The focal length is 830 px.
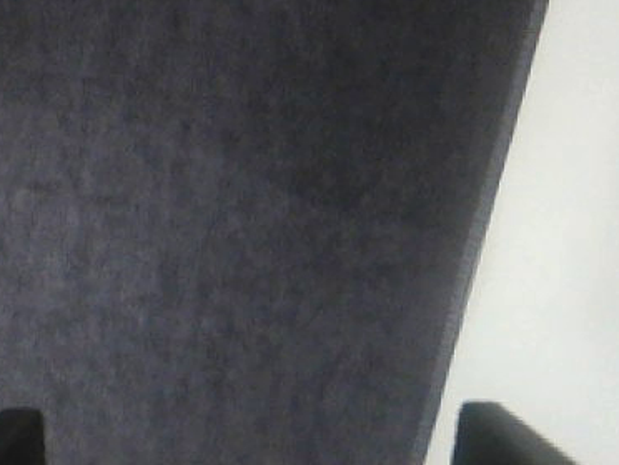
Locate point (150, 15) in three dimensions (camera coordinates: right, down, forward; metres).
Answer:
(-0.071, -0.097, 0.370)

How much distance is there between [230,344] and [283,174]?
0.08 metres

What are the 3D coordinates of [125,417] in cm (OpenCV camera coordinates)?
(-8.7, 8.8, 38.8)

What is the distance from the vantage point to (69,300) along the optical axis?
15.49 inches

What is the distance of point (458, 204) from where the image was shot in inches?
13.15

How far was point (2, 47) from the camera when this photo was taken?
0.40 m

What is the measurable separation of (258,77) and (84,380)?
0.549 ft

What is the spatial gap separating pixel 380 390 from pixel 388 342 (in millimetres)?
21

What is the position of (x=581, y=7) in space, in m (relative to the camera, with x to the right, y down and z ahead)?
(0.098, -0.082, 0.317)

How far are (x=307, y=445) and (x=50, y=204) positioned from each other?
0.17m

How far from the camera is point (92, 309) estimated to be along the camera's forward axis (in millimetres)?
390

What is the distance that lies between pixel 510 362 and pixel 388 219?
0.240 ft

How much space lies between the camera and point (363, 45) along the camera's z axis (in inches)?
13.44

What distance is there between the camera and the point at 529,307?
1.079 feet

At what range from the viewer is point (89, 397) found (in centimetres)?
39.4

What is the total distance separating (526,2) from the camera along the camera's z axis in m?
0.32

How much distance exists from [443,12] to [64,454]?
269 mm

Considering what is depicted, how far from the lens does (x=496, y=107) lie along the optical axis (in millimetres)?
327
